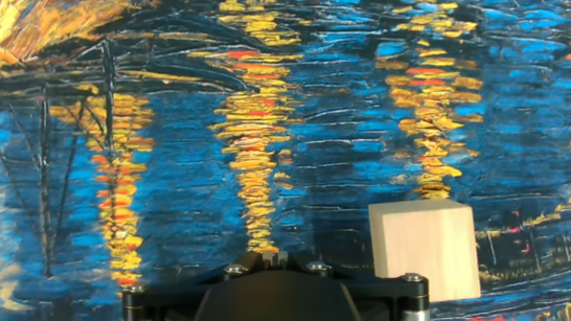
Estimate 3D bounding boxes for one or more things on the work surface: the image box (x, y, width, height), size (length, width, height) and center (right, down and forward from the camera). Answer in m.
light wooden cube: [369, 200, 111, 101]; [0.064, 0.063, 0.059]; [0.095, 0.061, 0.349] m

